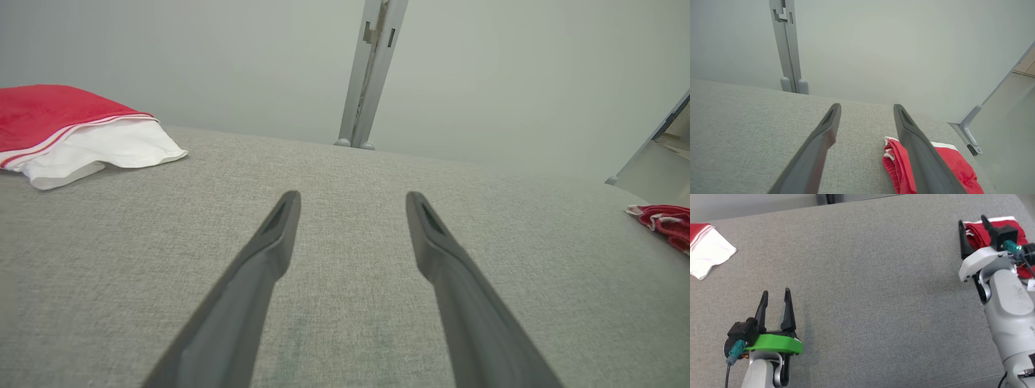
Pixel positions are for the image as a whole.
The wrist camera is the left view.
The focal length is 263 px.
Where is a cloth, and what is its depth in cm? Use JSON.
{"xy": [81, 135], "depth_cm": 24.8}
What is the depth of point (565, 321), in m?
0.19
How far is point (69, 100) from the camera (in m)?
0.28
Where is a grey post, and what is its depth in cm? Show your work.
Location: (372, 69)
Opposite edges: (351, 68), (387, 76)
Size in the image = sqrt((387 - 351)^2 + (76 - 68)^2) = 37 px
True size: about 8.1 cm
Distance = focal length * true size / size in the image = 263 * 8.1 / 37 = 57.6 cm
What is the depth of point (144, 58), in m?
0.50
